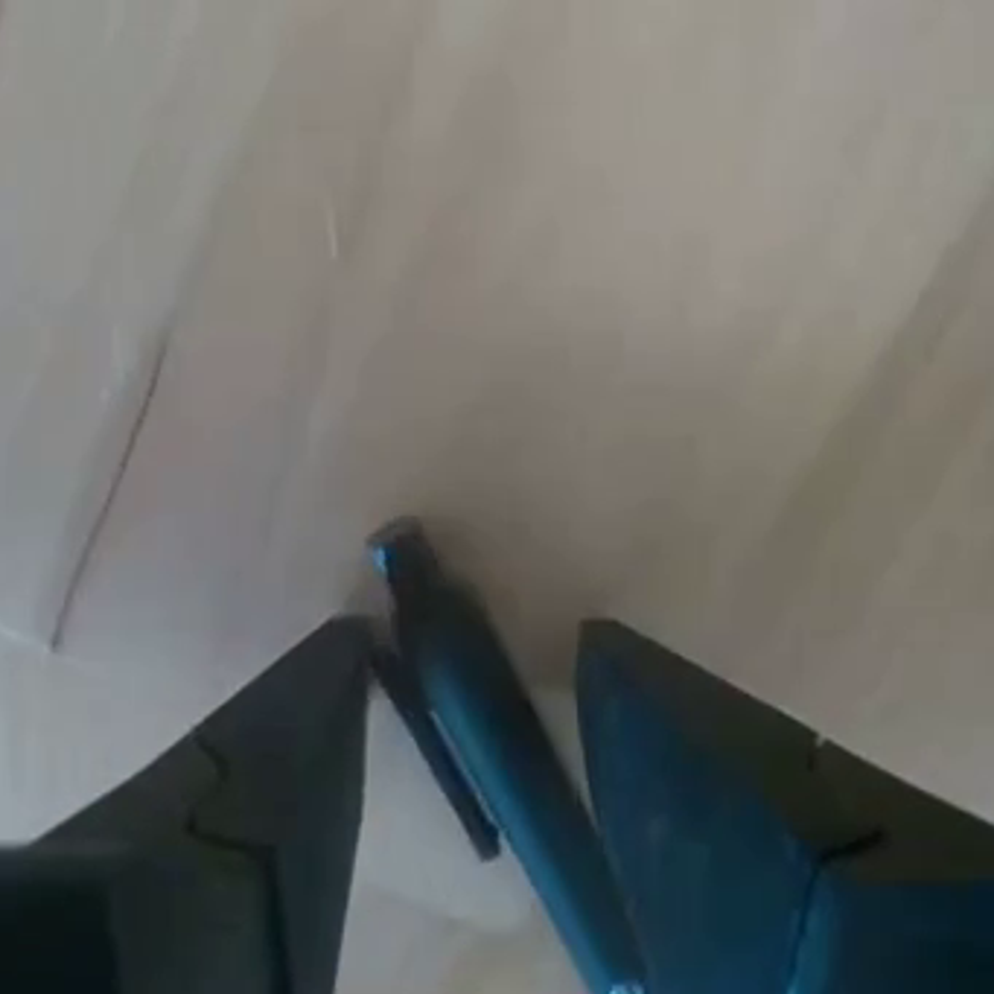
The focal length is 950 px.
- In the gripper's frame of reference, is the dark pen at pixel 435,631 up or down from the jaws' axis, and how much? (in cm) Roughly is fine.
- 1 cm up.
